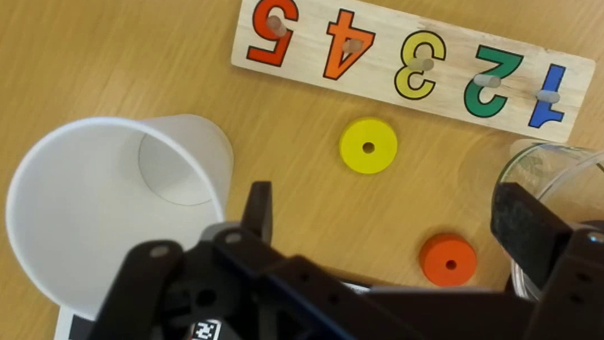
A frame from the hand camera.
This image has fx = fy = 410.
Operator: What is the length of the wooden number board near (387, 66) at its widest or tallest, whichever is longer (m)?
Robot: About 0.215 m
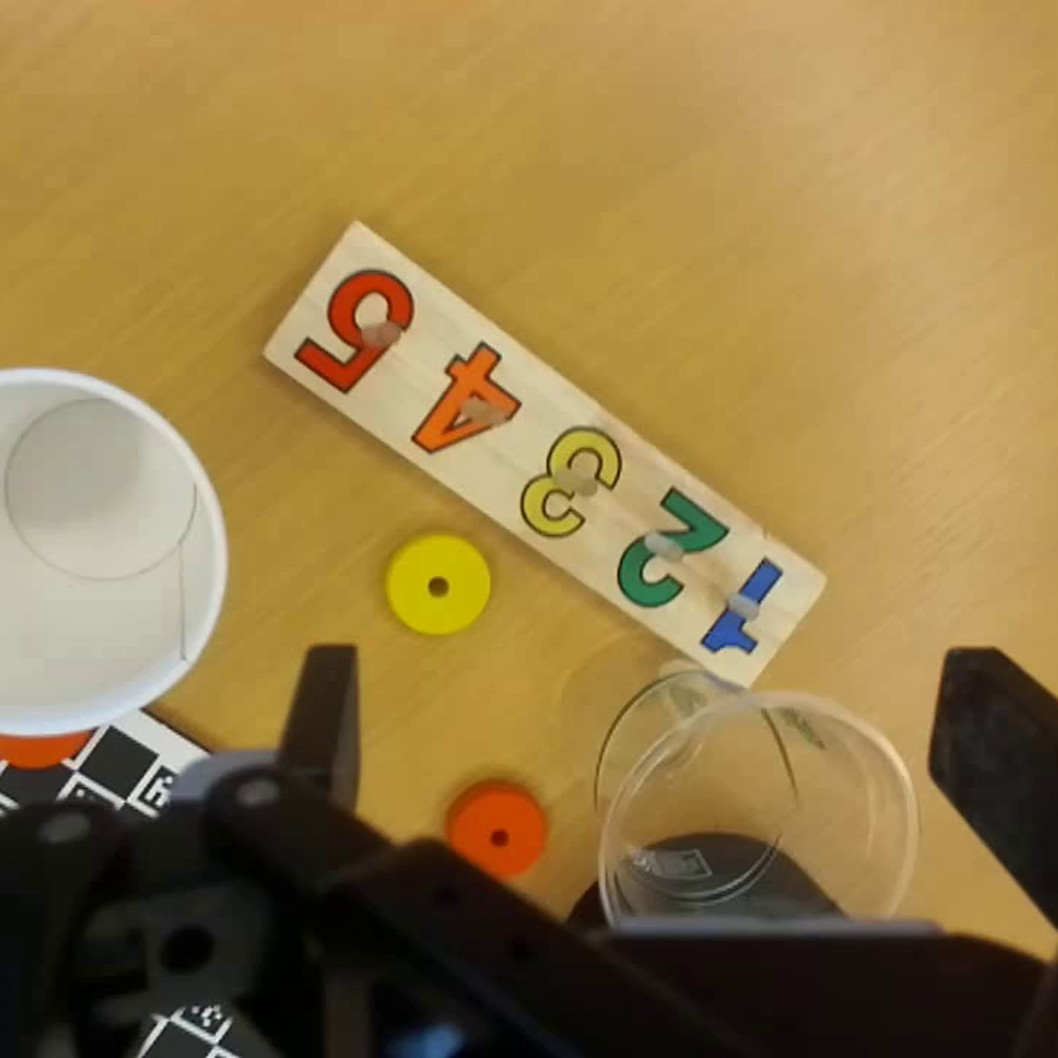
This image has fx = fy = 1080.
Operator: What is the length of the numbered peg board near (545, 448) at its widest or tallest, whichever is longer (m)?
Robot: About 0.215 m
